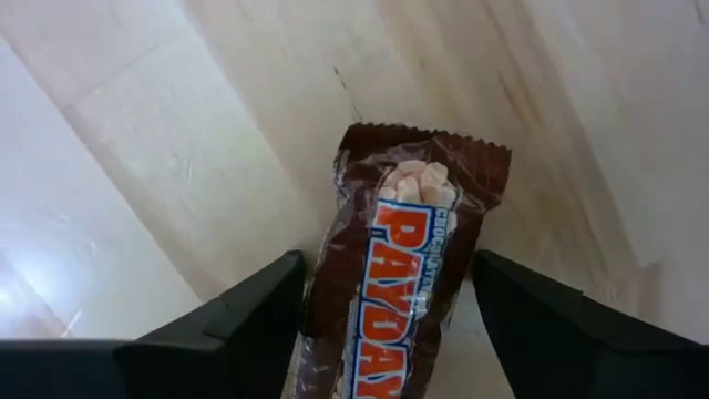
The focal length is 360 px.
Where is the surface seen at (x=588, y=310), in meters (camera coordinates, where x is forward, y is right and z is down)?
(0.068, 0.044, 0.021)

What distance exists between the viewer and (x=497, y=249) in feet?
0.346

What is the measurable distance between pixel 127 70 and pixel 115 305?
71 millimetres

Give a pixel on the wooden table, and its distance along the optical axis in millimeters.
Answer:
[166, 144], 99 millimeters

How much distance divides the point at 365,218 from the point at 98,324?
0.096m

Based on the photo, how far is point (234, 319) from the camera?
0.212 ft

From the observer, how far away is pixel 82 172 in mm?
101

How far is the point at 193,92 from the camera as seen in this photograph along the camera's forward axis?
96mm

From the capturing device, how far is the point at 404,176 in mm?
77

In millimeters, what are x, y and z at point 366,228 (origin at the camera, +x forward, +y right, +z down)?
(80, 2, 6)

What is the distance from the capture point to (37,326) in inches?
4.43

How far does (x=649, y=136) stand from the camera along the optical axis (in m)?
0.098

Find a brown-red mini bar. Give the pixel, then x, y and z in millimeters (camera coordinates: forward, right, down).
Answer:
[401,276], at (83, 10, 17)

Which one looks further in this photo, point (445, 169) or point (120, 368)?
point (445, 169)

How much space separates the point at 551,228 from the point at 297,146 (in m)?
0.077

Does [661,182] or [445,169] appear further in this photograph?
[661,182]

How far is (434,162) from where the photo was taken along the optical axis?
0.078 metres

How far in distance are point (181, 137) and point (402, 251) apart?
0.068 metres
